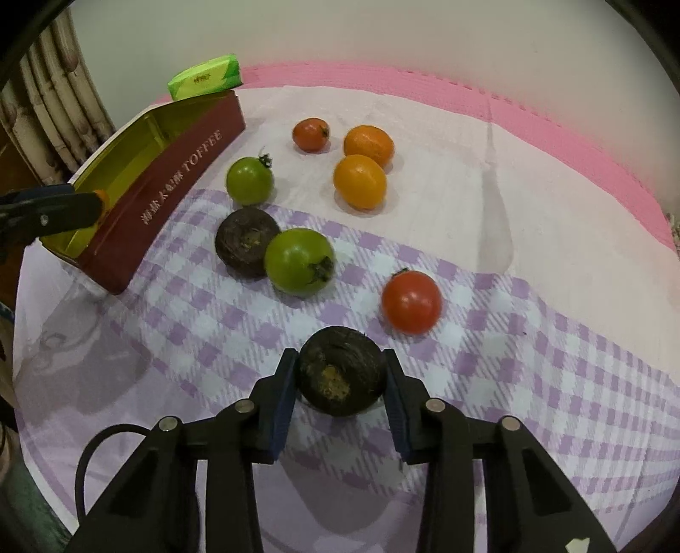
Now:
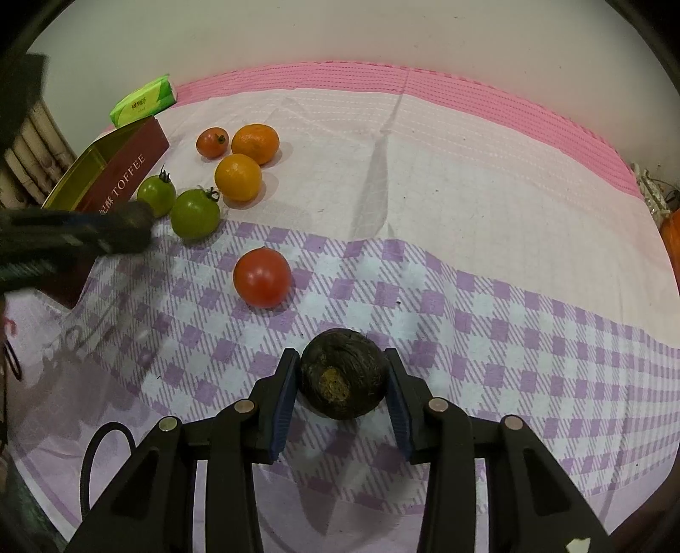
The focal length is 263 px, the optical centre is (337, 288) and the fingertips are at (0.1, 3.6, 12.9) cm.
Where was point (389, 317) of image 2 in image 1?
[521, 346]
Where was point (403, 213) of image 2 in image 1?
[521, 252]
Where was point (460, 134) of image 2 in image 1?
[547, 175]
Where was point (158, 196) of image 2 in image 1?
[256, 181]
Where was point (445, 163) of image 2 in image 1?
[541, 203]
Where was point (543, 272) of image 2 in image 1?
[608, 316]
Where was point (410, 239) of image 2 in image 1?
[529, 279]
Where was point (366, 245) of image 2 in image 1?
[497, 279]
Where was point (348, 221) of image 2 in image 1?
[474, 251]
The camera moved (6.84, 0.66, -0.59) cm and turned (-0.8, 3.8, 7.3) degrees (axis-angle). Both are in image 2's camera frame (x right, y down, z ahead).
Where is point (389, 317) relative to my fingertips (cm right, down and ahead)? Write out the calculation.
In image 1: (521, 346)
Lens distortion: too large to triangulate
Depth ≈ 12.9 cm
Right of the camera = (x - centre x) · depth / focal length = (389 - 337) · 12.9 / 263 = 2.6 cm
Down from the camera = (y - centre y) · depth / focal length = (317 - 288) · 12.9 / 263 = 1.4 cm
From the fingertips = (right, down, depth) - fingertips = (2.6, 1.4, 12.9) - (0.1, 3.6, 12.9) = (2.5, -2.2, 0.0) cm
Would closing now pinch that exact spot? no
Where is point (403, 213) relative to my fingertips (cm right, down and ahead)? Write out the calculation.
In image 1: (521, 252)
Lens distortion: too large to triangulate
Depth ≈ 15.7 cm
Right of the camera ≈ 4.2 cm
Down from the camera ≈ -4.7 cm
From the fingertips = (right, down, depth) - fingertips = (4.2, -4.7, 15.7) - (0.1, 3.6, 12.9) = (4.1, -8.3, 2.8) cm
Would closing now pinch that exact spot? no
